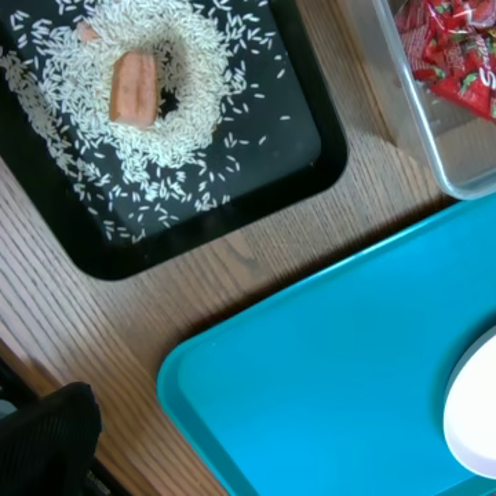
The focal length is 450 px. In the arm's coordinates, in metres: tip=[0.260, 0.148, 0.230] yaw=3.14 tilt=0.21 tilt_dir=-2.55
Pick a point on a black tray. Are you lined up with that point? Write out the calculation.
Black tray: pixel (280, 183)
Spot straight below the gripper: (253, 186)
Error right in the picture ≈ 0.018 m
Error up in the picture ≈ 0.001 m
Picture right, in the arm's axes = (cos(yaw), sin(yaw)) = (cos(3.14), sin(3.14)) = (-1.000, 0.002)
Picture up, in the arm's axes = (-sin(yaw), cos(yaw)) = (-0.002, -1.000)
Move = error right * picture right + error up * picture up = 0.018 * (-1.000, 0.002) + 0.001 * (-0.002, -1.000) = (-0.018, -0.001) m
New position = tip + move = (0.260, 0.148) + (-0.018, -0.001) = (0.242, 0.147) m
Length of the move = sqrt((-0.018)^2 + (-0.001)^2) = 0.018 m
Lined up (within 0.02 m)? 0.018 < 0.02, so yes
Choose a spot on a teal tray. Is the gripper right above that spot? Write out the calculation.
Teal tray: pixel (302, 390)
Spot straight below the gripper: (253, 186)
Error right in the picture ≈ 0.035 m
Error up in the picture ≈ -0.177 m
Picture right, in the arm's axes = (cos(yaw), sin(yaw)) = (cos(3.14), sin(3.14)) = (-1.000, 0.002)
Picture up, in the arm's axes = (-sin(yaw), cos(yaw)) = (-0.002, -1.000)
Move = error right * picture right + error up * picture up = 0.035 * (-1.000, 0.002) + (-0.177) * (-0.002, -1.000) = (-0.035, 0.177) m
New position = tip + move = (0.260, 0.148) + (-0.035, 0.177) = (0.225, 0.325) m
Length of the move = sqrt((-0.035)^2 + 0.177^2) = 0.180 m
Lined up (within 0.02 m)? 0.180 >= 0.02, so no
